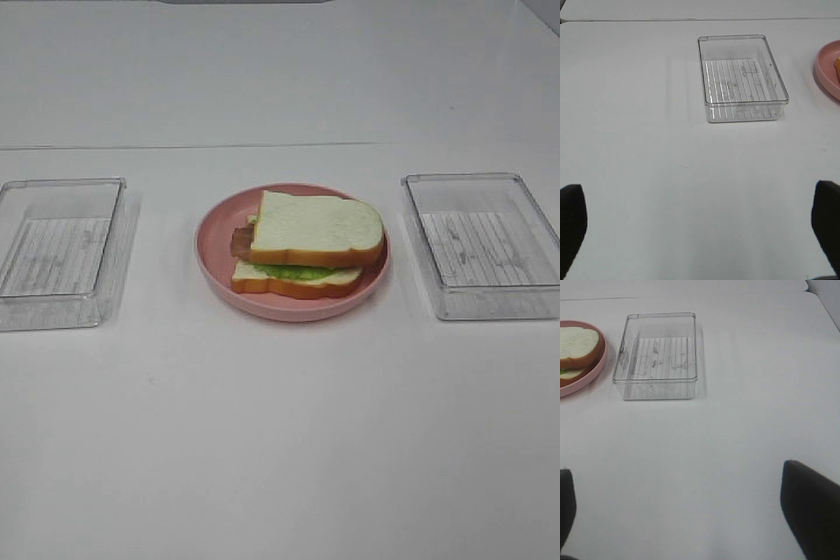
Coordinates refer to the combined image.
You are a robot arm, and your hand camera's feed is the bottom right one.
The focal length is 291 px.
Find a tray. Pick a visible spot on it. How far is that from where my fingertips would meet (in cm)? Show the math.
Where the fingertips would meet: pixel (673, 485), depth ≈ 12.0 cm
Tray: pixel (656, 356), depth ≈ 55.3 cm
Forward = object depth − fingertip depth = 55.3 − 12.0 = 43.3 cm
Right of the fingertips ≈ -3.1 cm
Down from the fingertips ≈ -13.2 cm
Distance = √(forward² + right² + down²) = √(43.3² + (-3.1)² + (-13.2)²) = 45.4 cm
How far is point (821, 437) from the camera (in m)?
0.414
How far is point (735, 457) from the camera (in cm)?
40.0
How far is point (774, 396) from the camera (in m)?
0.470
